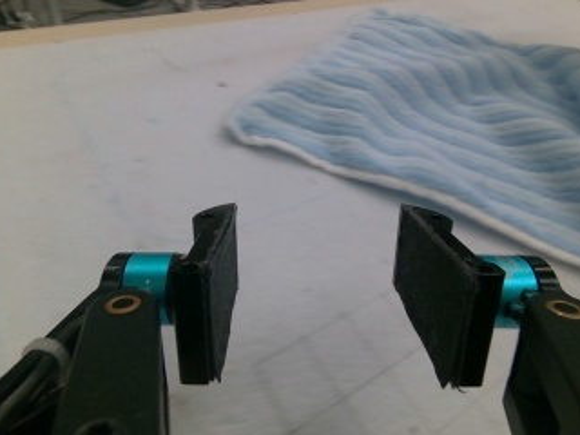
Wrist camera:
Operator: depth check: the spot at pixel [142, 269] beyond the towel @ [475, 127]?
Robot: No.
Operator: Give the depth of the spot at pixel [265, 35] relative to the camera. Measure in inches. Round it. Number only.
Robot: 12
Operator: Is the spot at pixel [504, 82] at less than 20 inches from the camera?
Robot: Yes.
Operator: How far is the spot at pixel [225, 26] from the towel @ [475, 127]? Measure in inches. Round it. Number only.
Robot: 8
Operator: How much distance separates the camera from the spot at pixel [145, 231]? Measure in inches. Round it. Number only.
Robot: 7
